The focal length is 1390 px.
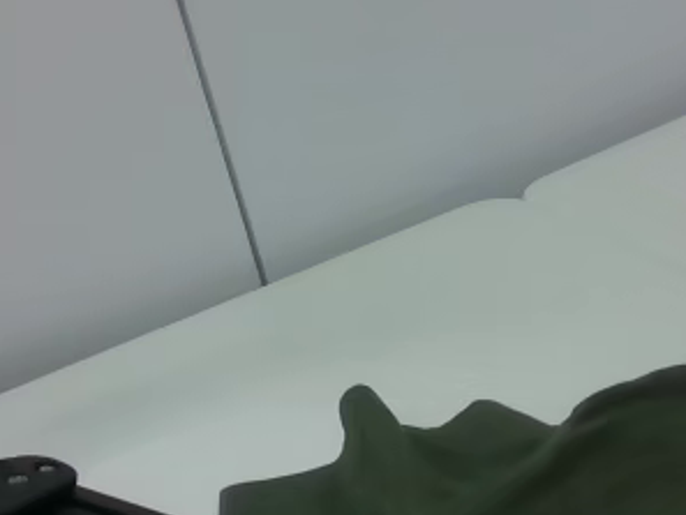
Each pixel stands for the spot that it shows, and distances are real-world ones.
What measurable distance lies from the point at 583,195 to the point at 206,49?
9.22 inches

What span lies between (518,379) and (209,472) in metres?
0.148

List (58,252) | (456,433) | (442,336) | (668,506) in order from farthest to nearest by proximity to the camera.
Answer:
1. (58,252)
2. (442,336)
3. (456,433)
4. (668,506)

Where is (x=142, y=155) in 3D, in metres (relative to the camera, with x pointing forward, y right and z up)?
(0.795, -0.114, 0.058)

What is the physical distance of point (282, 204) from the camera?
0.838 meters

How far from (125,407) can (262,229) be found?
0.531 ft

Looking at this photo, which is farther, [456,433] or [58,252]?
[58,252]

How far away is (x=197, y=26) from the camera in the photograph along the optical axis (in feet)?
2.576

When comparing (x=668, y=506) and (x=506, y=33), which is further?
(x=506, y=33)

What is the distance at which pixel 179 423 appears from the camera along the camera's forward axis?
0.690 metres

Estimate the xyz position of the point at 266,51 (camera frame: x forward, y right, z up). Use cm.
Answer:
(80.5, -4.4, 11.8)

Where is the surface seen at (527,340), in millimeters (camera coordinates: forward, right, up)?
(671, 89, -40)

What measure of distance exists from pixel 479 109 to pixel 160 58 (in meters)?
0.205

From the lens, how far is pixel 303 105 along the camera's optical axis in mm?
823

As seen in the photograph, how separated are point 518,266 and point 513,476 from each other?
22.6 centimetres

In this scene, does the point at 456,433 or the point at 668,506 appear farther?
the point at 456,433

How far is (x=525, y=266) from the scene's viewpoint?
75.2 cm

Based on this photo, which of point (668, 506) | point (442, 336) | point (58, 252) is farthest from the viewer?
point (58, 252)

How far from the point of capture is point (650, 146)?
34.06 inches

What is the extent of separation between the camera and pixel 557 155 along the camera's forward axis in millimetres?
897

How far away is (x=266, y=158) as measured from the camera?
82.5cm

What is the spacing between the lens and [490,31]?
2.800ft

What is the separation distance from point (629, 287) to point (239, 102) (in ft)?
0.832
